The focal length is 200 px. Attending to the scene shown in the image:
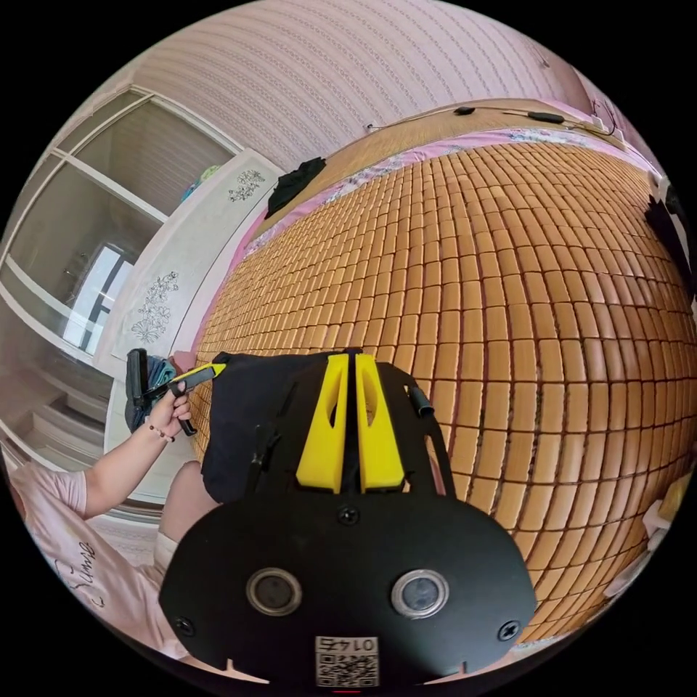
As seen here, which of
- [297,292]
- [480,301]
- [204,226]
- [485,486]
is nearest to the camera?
[485,486]

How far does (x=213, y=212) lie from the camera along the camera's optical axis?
3.044ft

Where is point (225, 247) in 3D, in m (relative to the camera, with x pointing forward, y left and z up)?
(1.021, 0.771, 0.672)

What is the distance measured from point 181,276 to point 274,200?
740 mm

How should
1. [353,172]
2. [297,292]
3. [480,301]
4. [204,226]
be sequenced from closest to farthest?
[480,301] < [297,292] < [353,172] < [204,226]

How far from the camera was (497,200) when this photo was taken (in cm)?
20.1

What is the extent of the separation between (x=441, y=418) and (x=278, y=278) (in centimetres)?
49.1

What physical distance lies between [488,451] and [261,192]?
5.898 feet

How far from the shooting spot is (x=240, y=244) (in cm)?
106.3

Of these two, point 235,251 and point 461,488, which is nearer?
point 461,488

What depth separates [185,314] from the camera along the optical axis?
2.939 feet

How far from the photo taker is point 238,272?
33.47 inches

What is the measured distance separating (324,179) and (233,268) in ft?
2.24

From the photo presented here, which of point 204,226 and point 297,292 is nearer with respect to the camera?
point 297,292

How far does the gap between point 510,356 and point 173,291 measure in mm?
1349

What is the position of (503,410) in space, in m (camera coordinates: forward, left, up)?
(0.136, -0.125, -0.044)

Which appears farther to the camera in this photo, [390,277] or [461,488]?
[390,277]

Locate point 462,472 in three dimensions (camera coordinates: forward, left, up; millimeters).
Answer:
(136, -92, -94)

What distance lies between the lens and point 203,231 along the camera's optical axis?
910mm

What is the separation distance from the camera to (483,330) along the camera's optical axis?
17.1 cm

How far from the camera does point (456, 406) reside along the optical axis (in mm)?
162

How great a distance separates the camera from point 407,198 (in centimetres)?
31.6

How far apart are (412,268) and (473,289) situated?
0.09m
